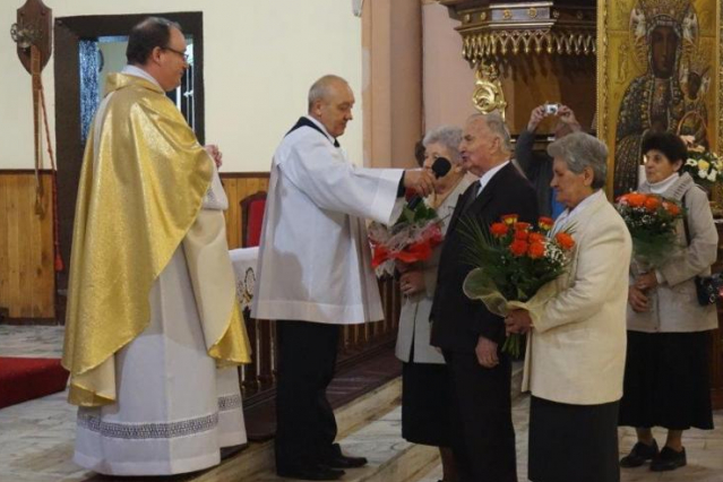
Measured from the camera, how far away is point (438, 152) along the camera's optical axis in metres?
4.75

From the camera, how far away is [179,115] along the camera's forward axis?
14.1 ft

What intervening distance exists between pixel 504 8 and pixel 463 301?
12.2ft

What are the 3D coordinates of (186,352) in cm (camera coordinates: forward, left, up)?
(427, 60, -38)

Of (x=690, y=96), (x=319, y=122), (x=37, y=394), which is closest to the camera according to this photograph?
(x=319, y=122)

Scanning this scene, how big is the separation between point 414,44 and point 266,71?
4.05ft

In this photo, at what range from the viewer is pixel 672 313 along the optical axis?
556 centimetres

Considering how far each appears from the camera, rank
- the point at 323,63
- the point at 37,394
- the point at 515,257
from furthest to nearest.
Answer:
the point at 323,63
the point at 37,394
the point at 515,257

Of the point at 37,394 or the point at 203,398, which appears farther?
the point at 37,394

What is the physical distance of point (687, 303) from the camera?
5.56 metres

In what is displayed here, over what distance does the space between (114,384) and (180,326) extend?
29 centimetres

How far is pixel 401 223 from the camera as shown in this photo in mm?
4712

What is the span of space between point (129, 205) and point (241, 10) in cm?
524

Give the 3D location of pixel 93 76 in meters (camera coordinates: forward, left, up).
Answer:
(9.66, 2.09, 1.28)

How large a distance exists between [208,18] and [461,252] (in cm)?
544

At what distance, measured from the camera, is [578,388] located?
3.97 m

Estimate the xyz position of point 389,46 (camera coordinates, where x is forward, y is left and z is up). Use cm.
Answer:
(865, -20, 135)

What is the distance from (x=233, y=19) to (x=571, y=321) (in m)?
5.85

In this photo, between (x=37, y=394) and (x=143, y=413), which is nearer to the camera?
(x=143, y=413)

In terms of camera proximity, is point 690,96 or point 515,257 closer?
point 515,257

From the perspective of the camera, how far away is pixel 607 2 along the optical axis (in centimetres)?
719

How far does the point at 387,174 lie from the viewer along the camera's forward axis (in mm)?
4534

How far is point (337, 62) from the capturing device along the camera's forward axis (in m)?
9.00
